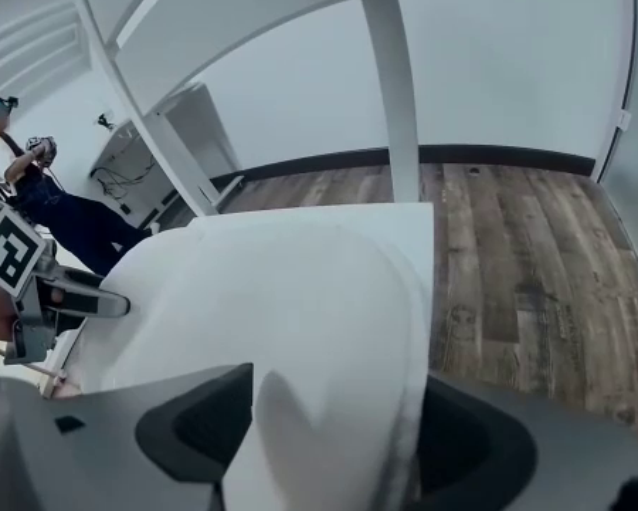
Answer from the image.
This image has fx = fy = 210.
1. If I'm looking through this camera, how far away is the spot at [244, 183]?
about 167 centimetres
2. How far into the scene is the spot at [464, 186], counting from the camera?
about 85 centimetres
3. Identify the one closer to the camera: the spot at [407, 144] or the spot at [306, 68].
the spot at [407, 144]
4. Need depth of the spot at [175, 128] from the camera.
about 147 centimetres
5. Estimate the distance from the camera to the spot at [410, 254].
about 16 centimetres
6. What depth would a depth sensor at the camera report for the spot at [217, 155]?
about 158 centimetres
